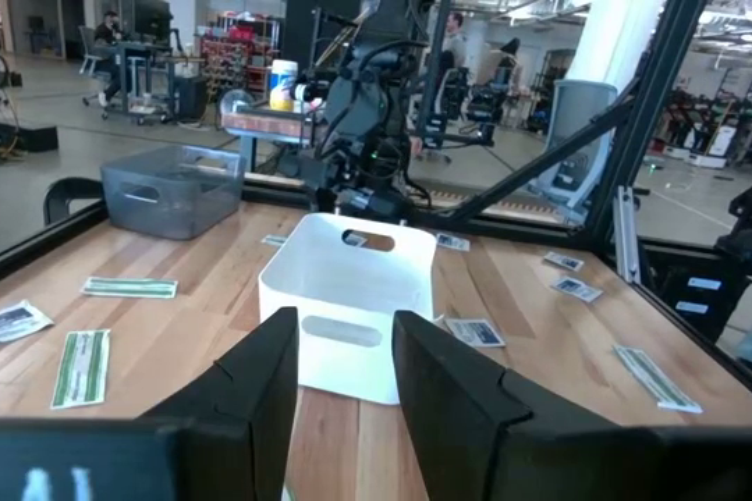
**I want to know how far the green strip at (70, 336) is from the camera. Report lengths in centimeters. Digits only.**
38.2

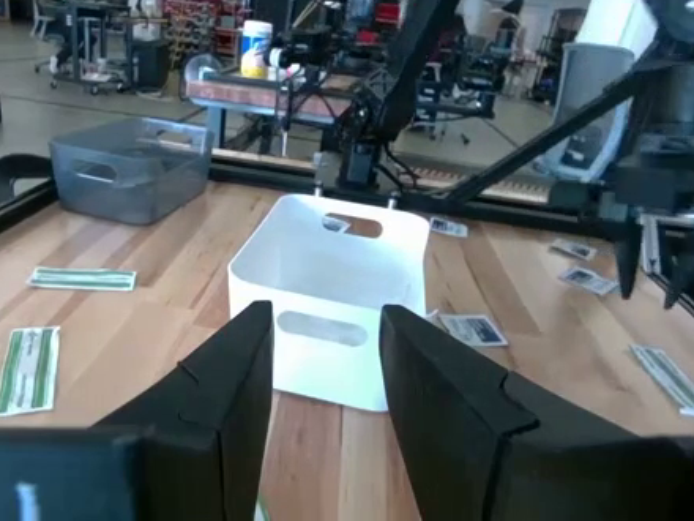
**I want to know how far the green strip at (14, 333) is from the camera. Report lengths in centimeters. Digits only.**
38.2

